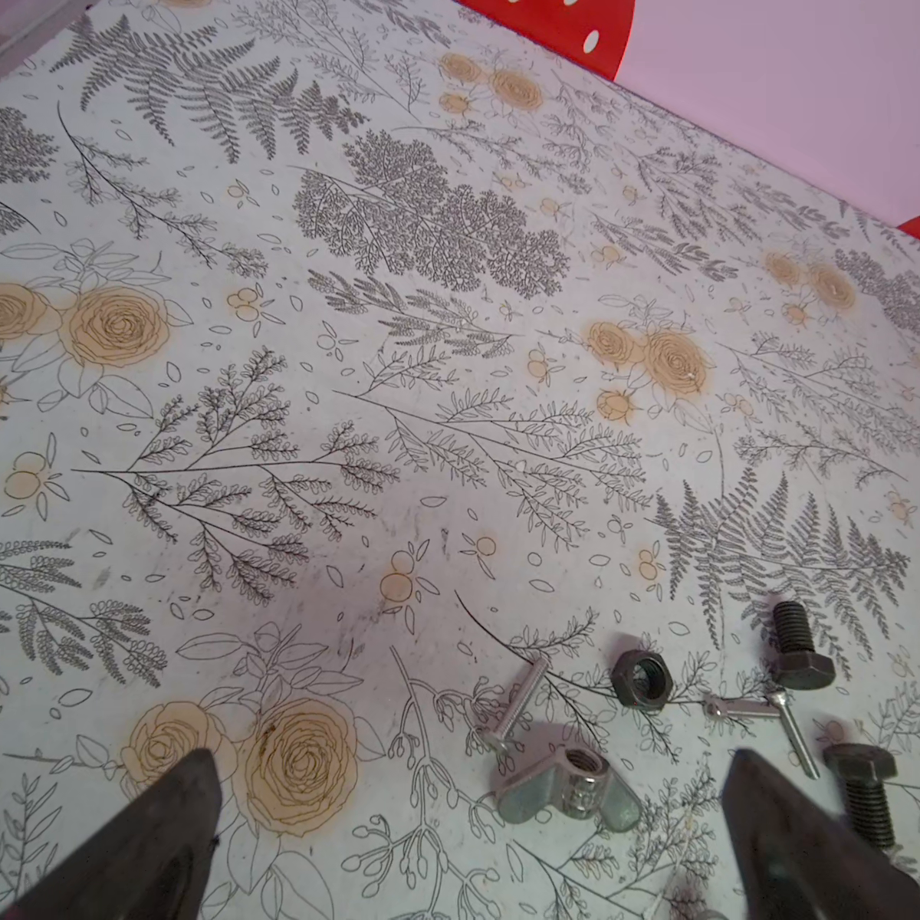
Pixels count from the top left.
am i left of the silver screw -> yes
Please state the horizontal and vertical adjustment that aligns the gripper's axis with the silver wing nut @ (563, 788). Give it in m. -> right: 0.029m, then down: 0.085m
Looking at the gripper, is the black nut @ (639, 677) off to its left or its right? -> right
What depth does the camera see the silver screw at, in m? -> 0.200m
What distance along the pointing axis separates the jaws from the silver wing nut @ (563, 788), in m? -> 0.053m
